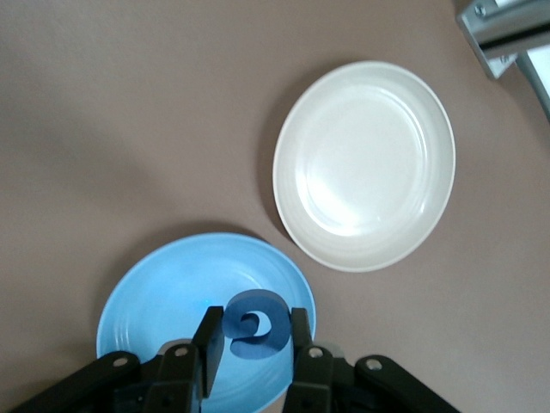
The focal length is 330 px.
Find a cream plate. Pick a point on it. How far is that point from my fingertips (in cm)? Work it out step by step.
Where the fingertips would meet: pixel (256, 336), depth ~ 16.4 cm
Cream plate: pixel (363, 165), depth ~ 33.8 cm
Forward = object depth - fingertip depth = 33.8 - 16.4 = 17.4 cm
Right of the fingertips ~ 9.8 cm
Down from the fingertips ~ -10.7 cm
Total distance = sqrt(forward**2 + right**2 + down**2) = sqrt(17.4**2 + 9.8**2 + (-10.7)**2) = 22.7 cm
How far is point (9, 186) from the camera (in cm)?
25.7
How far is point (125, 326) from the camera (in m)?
0.291
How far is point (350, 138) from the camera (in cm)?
32.7
